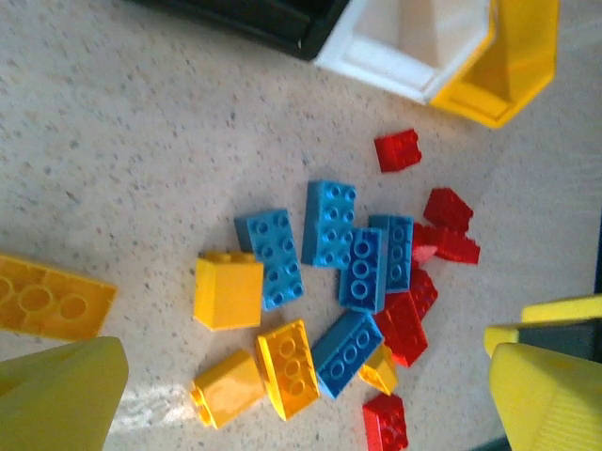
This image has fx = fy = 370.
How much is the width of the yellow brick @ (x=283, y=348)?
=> approximately 3.6 centimetres
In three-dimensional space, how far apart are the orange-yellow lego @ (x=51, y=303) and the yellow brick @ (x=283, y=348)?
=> approximately 14.0 centimetres
